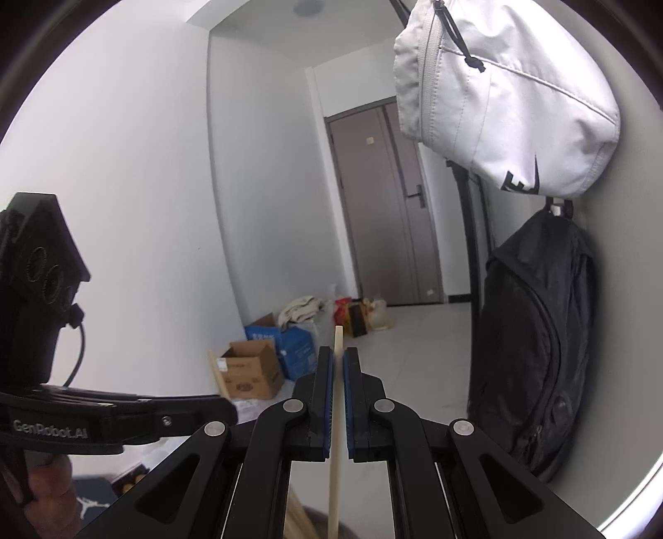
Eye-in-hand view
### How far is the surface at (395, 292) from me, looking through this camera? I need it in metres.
Depth: 2.464 metres.

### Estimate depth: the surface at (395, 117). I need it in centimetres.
Somewhere near 195.1 centimetres.

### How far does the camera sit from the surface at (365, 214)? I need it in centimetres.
Looks like 237.3 centimetres.

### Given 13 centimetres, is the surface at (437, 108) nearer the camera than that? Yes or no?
no

